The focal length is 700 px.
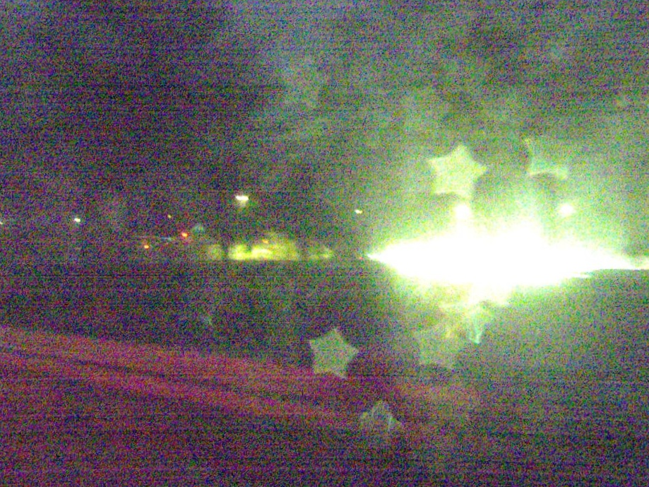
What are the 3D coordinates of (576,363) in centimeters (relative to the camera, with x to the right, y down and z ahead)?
(316, 147, 935)

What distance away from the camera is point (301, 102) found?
1187 inches

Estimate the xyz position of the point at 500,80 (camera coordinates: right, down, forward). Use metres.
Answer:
(6.33, -5.76, 26.41)

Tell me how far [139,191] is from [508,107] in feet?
51.8

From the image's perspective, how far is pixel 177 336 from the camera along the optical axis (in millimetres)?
11079

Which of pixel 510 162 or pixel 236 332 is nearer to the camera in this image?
pixel 236 332

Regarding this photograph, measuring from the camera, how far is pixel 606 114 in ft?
94.5

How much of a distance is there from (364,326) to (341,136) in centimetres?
2185

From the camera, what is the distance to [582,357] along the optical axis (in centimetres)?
965

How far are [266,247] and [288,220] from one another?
282 cm

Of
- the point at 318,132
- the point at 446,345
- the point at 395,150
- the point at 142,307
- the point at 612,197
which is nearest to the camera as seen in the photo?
the point at 446,345

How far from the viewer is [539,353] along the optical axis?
10.0 metres

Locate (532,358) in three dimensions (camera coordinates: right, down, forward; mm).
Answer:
(2712, 1479, 9673)

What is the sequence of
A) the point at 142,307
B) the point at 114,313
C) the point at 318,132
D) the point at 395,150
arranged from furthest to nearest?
1. the point at 395,150
2. the point at 318,132
3. the point at 142,307
4. the point at 114,313

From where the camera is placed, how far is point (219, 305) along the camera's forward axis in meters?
18.1

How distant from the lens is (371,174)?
32894mm

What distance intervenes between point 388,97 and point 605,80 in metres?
11.1

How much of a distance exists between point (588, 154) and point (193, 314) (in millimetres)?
16905

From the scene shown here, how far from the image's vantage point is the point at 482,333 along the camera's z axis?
478 inches

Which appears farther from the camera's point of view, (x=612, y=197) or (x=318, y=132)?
(x=612, y=197)

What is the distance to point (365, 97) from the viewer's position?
32.5 m

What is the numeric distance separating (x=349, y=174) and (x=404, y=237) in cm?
588

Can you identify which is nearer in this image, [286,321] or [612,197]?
[286,321]
